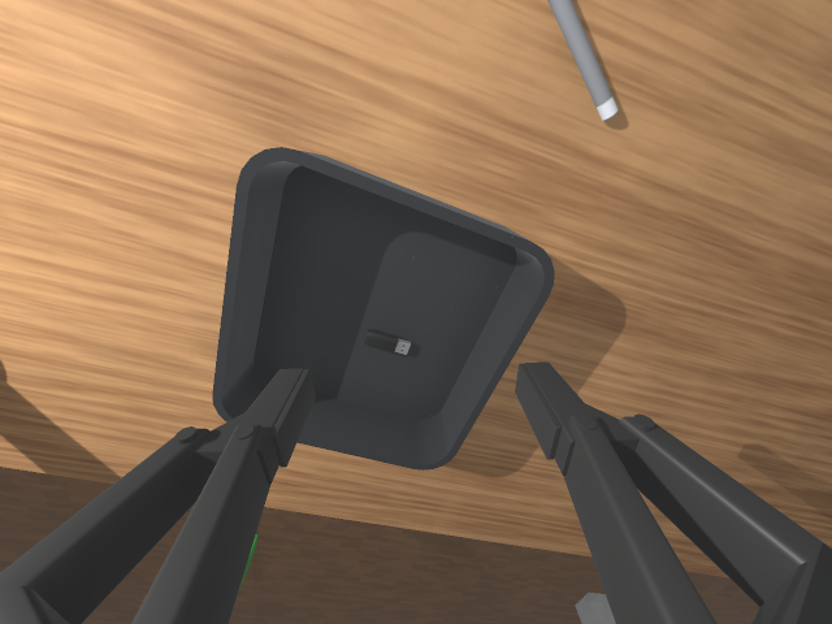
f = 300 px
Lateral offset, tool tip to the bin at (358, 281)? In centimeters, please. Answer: I'd say 5 centimeters to the left.
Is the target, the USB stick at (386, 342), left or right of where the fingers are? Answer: Left, that's it.
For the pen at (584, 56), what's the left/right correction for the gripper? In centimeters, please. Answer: Roughly 11 centimeters to the right for the pen at (584, 56).
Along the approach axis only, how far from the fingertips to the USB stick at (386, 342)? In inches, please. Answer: Approx. 5 inches.
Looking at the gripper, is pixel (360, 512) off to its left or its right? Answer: Hmm, left.
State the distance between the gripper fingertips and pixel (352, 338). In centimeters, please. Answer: That's about 17 centimeters.
